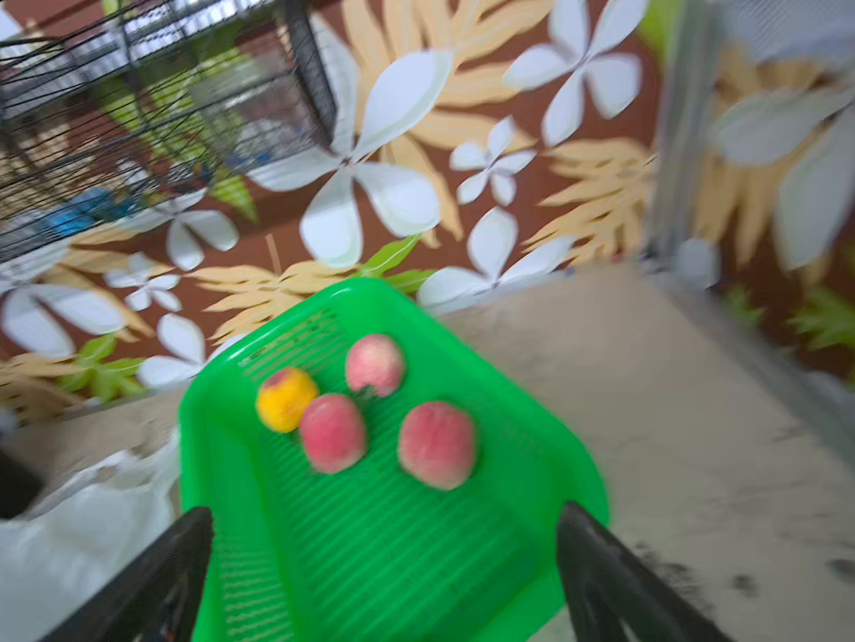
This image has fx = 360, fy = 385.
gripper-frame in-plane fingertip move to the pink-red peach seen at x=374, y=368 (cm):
left by 1 and down by 13
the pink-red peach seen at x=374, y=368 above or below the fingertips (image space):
above
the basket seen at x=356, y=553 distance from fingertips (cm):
27
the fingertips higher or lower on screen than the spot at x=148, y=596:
higher
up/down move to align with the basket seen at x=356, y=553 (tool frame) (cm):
down by 23
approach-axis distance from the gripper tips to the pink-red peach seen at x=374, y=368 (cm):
27
